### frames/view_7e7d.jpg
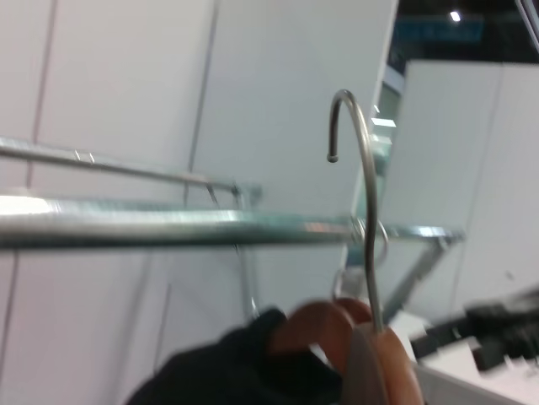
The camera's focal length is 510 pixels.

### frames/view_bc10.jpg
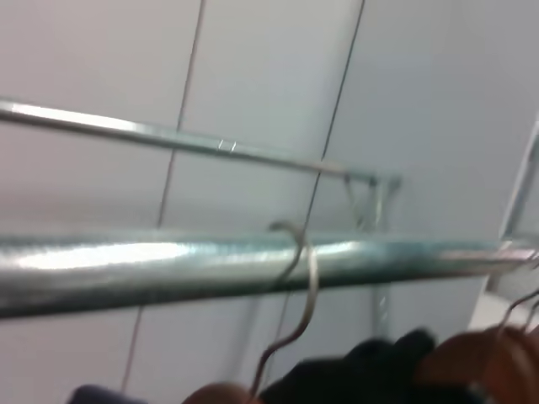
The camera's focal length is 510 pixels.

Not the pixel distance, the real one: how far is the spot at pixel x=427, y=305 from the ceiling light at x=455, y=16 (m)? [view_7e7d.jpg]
3.97
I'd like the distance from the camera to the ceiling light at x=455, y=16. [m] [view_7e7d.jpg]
5.20
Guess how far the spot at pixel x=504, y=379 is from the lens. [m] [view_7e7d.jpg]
1.60
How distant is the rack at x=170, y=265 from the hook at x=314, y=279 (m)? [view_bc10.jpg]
0.07
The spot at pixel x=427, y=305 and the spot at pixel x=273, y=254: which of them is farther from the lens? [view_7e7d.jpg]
spot at pixel x=427, y=305
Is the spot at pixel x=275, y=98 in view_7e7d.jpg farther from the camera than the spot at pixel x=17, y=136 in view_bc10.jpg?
yep
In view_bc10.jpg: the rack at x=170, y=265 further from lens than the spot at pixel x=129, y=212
nope
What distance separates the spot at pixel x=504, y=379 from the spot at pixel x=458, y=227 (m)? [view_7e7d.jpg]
0.70
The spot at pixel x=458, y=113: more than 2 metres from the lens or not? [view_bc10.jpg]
nope
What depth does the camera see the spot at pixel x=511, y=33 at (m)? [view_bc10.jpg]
0.88
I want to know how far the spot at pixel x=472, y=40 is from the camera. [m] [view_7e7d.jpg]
5.14
